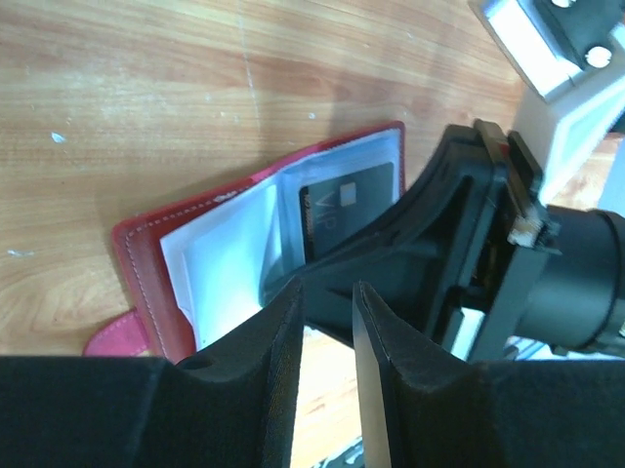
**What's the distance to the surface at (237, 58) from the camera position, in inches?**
The camera is separated from the surface at (237, 58) by 6.5in.

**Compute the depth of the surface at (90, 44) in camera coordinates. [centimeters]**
The surface at (90, 44) lies at roughly 13.3cm from the camera.

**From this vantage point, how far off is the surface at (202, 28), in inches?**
The estimated depth of the surface at (202, 28) from the camera is 6.0in.

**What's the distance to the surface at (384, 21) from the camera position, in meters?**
In this image, the depth of the surface at (384, 21) is roughly 0.206m.

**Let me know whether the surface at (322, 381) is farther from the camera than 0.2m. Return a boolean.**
true

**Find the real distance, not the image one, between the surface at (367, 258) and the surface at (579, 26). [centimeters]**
The 3D distance between the surface at (367, 258) and the surface at (579, 26) comes to 10.4cm.

